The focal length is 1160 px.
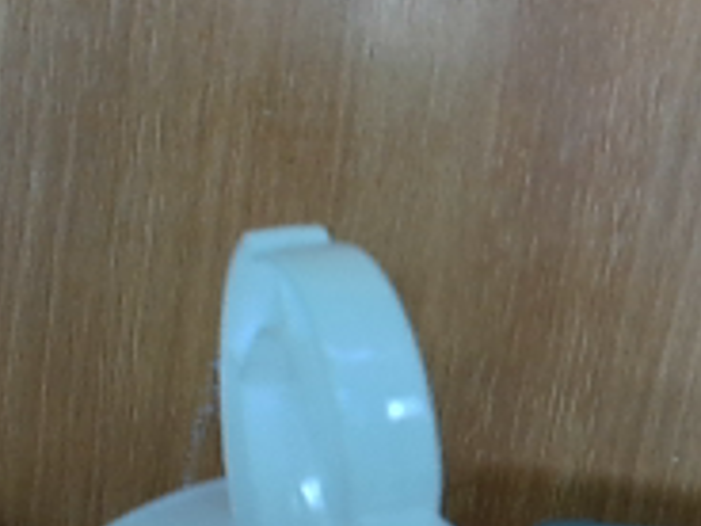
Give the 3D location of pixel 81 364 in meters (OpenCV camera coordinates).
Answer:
(-0.045, 0.017, 0.197)

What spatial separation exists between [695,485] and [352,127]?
89 mm

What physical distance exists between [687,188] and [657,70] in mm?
21

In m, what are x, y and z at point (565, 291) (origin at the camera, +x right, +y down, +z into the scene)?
(0.038, 0.005, 0.202)

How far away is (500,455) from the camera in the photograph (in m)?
0.206

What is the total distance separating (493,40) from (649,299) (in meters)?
0.053

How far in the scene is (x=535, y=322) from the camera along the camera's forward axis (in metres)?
0.203

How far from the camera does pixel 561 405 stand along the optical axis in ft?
0.674

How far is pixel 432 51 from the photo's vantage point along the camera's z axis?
194 mm

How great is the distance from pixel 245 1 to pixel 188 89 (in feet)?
0.056

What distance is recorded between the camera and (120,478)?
20.0 cm

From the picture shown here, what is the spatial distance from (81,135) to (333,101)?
42mm

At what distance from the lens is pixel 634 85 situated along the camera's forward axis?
0.198m

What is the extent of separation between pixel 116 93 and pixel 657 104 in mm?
91

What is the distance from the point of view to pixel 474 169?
0.198 m

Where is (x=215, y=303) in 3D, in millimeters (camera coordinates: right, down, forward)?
(-23, 7, 197)

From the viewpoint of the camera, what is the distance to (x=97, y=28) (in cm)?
18.9

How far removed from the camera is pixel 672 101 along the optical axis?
19.9 centimetres
